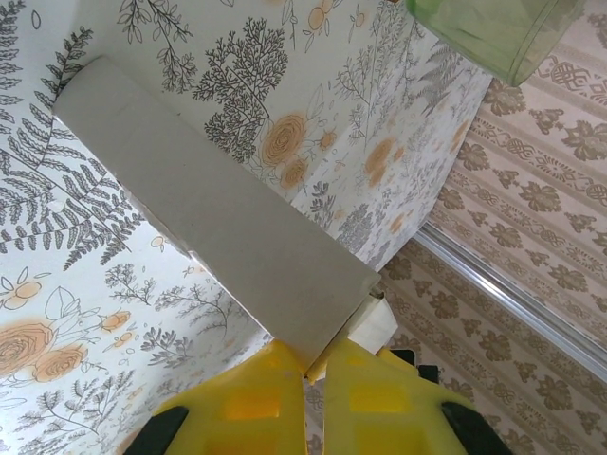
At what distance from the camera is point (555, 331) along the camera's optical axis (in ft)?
2.573

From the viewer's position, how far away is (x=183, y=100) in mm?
171

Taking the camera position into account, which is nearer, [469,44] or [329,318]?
[329,318]

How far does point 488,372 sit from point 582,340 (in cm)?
20.9

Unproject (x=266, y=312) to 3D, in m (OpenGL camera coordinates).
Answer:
(-0.010, -0.022, -0.097)

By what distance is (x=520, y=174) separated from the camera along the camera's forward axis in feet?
2.071

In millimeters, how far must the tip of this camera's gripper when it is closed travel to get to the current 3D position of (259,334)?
409

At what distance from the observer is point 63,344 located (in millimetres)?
216

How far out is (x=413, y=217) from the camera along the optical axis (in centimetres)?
75.1

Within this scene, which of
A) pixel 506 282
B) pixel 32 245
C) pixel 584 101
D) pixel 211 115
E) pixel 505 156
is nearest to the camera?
pixel 32 245

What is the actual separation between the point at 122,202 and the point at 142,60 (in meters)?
0.071

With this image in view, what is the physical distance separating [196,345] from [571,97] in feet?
1.842

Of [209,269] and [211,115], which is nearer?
[209,269]

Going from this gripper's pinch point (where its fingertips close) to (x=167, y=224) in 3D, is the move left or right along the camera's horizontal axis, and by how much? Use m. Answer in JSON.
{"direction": "left", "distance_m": 0.043}

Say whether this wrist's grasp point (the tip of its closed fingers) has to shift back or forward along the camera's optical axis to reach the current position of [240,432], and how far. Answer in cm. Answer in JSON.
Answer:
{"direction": "back", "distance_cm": 3.5}

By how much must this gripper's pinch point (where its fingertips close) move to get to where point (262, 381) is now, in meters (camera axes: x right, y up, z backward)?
(-0.011, 0.004, 0.022)

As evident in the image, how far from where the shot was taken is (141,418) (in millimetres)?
372

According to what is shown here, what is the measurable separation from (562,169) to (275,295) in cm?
63.1

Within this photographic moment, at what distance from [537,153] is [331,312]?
0.620 m

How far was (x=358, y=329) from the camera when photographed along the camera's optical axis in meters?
0.095

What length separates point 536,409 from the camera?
0.734 m

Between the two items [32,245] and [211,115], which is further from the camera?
[211,115]

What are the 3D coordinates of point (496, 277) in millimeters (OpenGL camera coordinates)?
(441, -114, -854)

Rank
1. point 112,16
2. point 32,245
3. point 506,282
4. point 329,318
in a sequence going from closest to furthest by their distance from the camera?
point 329,318 → point 112,16 → point 32,245 → point 506,282

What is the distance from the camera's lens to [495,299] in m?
0.854

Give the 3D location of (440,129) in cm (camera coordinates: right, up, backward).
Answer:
(18.3, 13.5, -50.3)

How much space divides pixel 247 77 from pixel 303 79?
46 millimetres
